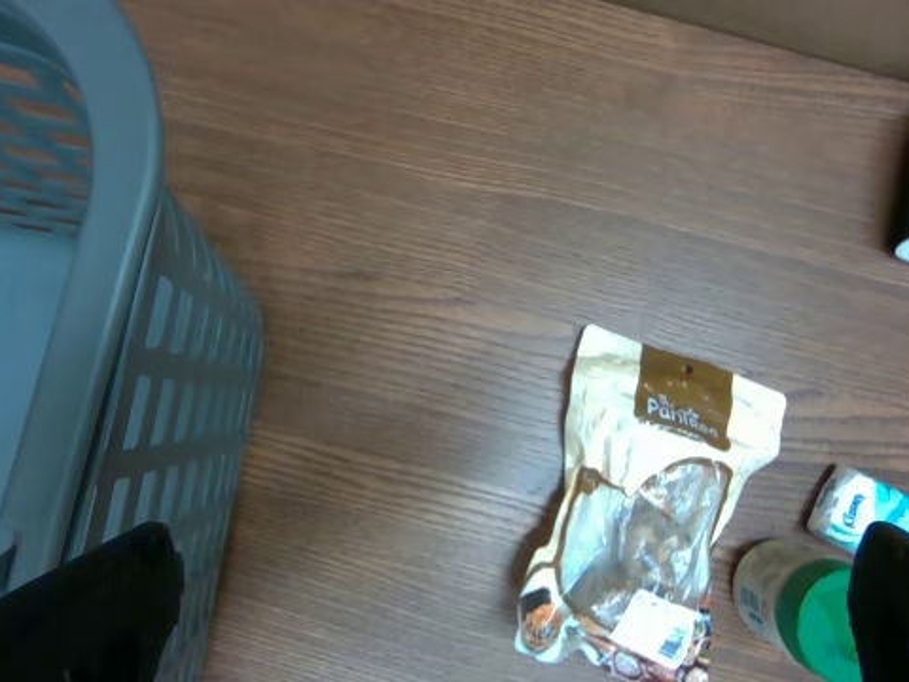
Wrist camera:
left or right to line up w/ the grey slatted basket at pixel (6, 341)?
Left.
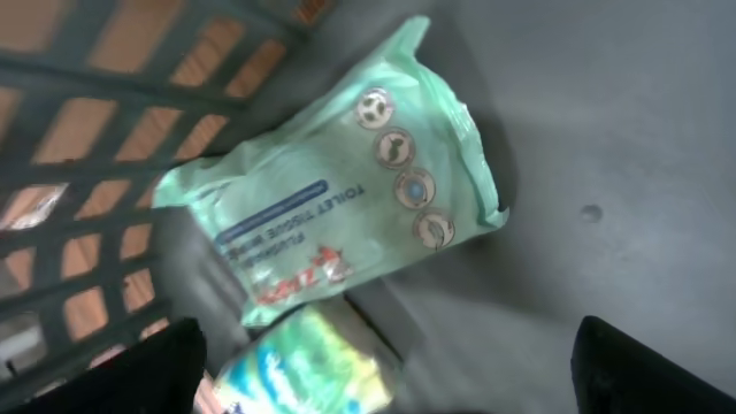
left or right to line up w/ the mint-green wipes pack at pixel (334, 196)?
Left.
